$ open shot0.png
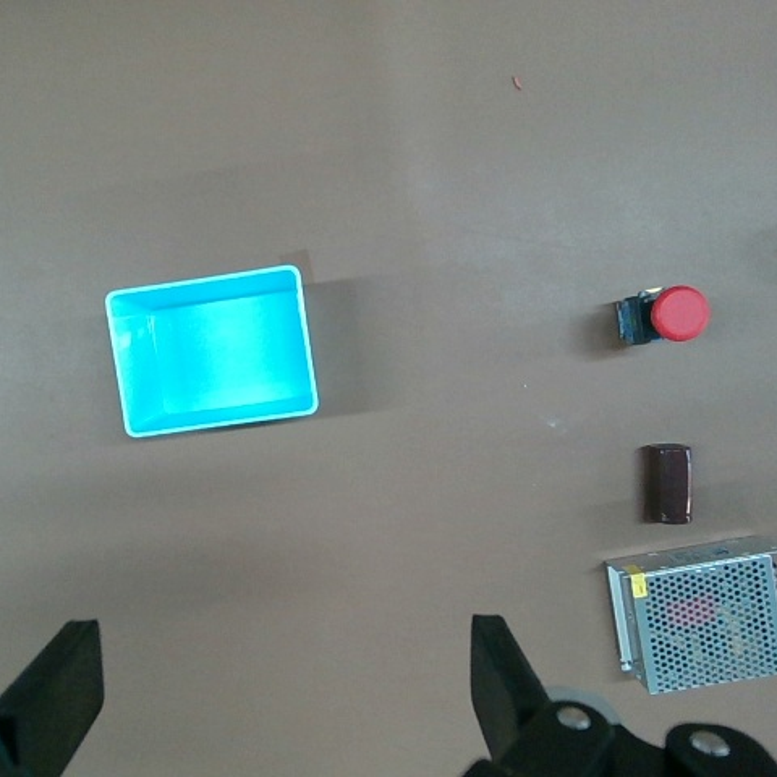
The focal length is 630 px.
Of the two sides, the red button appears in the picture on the right.
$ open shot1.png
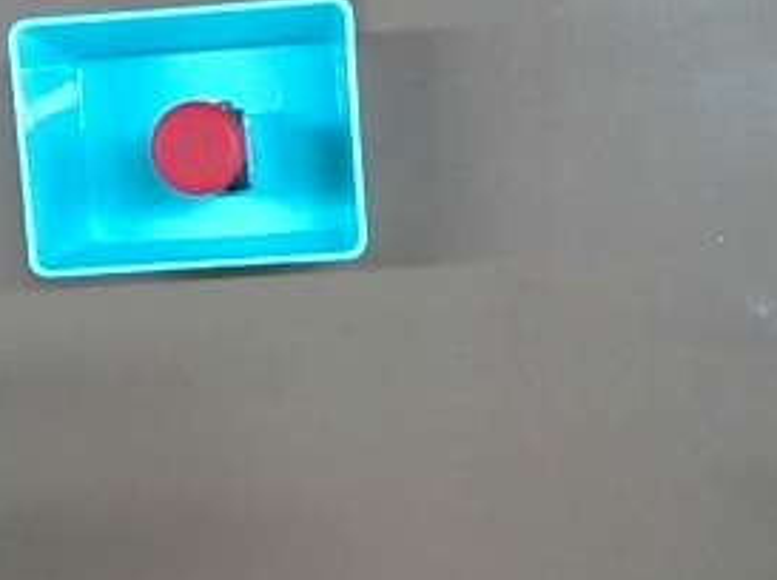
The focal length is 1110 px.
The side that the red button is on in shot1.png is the left.
